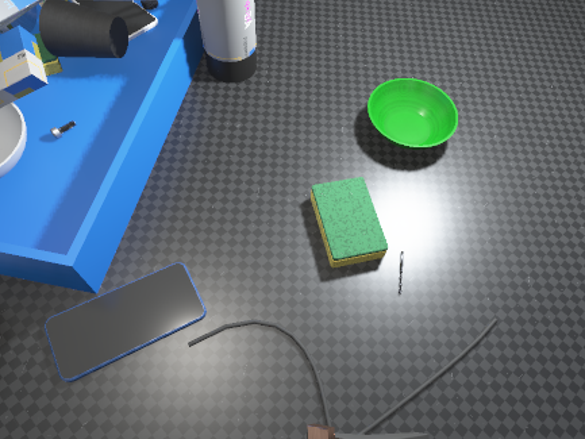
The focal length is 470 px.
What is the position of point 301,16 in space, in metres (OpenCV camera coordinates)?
(0.018, -0.339, 0.802)

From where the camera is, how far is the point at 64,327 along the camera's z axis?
1.687 ft

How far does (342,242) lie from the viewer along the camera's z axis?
1.826 feet

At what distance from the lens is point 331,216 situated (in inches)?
22.60

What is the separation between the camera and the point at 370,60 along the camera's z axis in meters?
0.76

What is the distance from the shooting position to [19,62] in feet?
1.92

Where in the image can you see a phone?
(123, 322)

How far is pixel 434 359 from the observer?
0.51 m

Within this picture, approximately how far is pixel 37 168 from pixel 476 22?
730mm

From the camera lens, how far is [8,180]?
61.3 cm

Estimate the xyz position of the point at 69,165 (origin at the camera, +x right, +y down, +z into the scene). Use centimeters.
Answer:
(-28.7, -6.9, 62.8)

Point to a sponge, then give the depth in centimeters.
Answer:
(347,222), 57.1 centimeters

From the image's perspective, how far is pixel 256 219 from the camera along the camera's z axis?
0.60 metres
